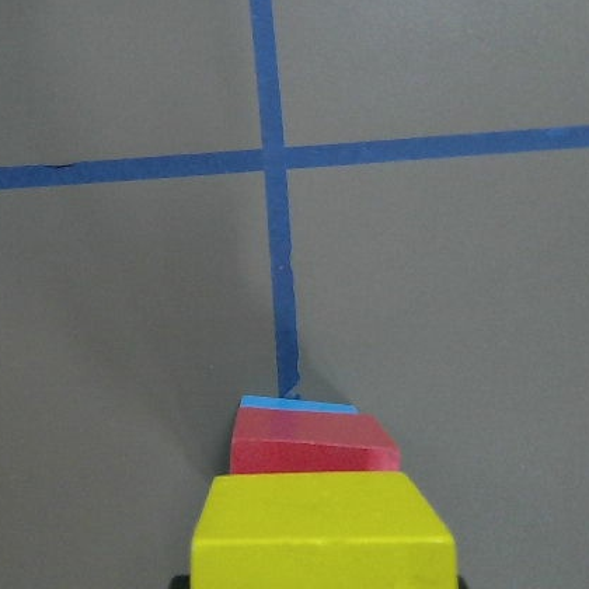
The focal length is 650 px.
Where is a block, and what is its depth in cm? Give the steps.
Pixel: (306, 529)
Opposite edges: (195, 530), (448, 530)
Size in the image = 448 − 195 = 253 px
True size ≈ 5.3 cm
Depth = focal length × true size ÷ size in the image = 650 × 5.3 ÷ 253 = 13.6 cm
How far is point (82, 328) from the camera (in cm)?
28.8
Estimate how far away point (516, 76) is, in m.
0.289
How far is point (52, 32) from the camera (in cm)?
29.2
